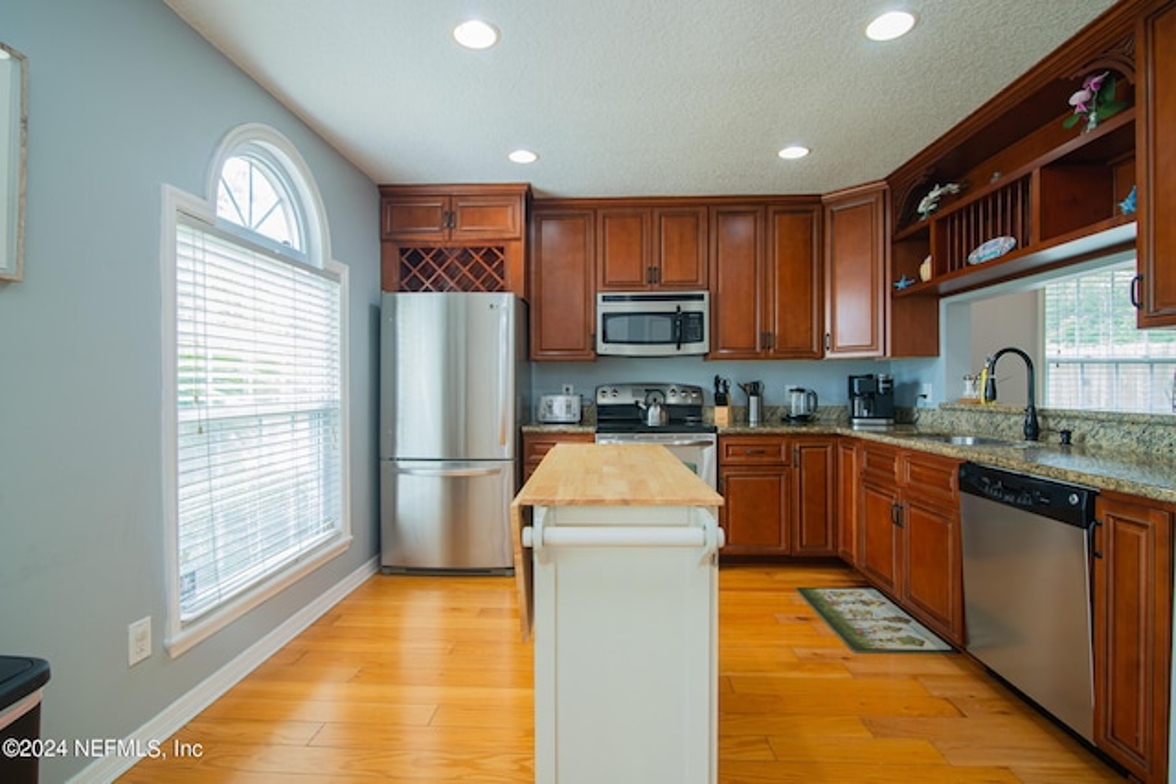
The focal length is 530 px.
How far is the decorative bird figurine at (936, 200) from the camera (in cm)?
302.1
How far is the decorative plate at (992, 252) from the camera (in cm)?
250.9
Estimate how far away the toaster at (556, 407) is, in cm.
376.0
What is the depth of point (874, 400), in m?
3.451
